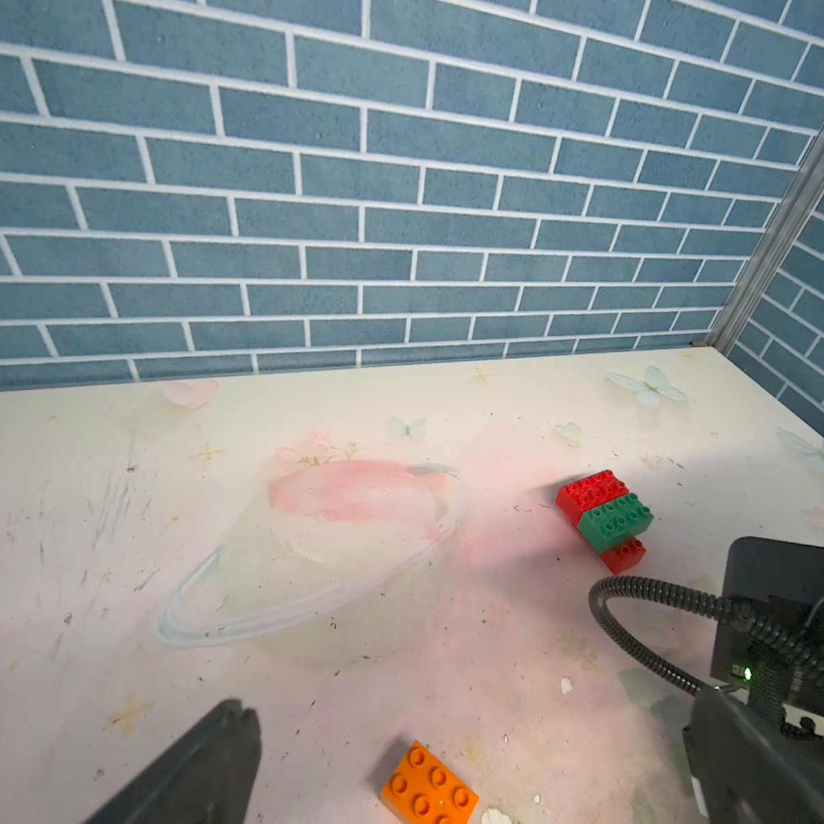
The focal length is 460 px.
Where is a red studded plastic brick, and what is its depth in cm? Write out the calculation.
Location: (600, 487)
Edges: (562, 510), (615, 478)
Size in pixels = sqrt((615 - 562)**2 + (510 - 478)**2) = 62 px
Actual size ~ 6.2 cm
Distance = focal length * actual size / size in pixels = 460 * 6.2 / 62 = 46.0 cm
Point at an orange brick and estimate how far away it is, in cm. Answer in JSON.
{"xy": [426, 794], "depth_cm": 26.3}
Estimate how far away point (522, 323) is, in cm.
65.0
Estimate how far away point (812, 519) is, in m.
0.520
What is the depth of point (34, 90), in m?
0.346
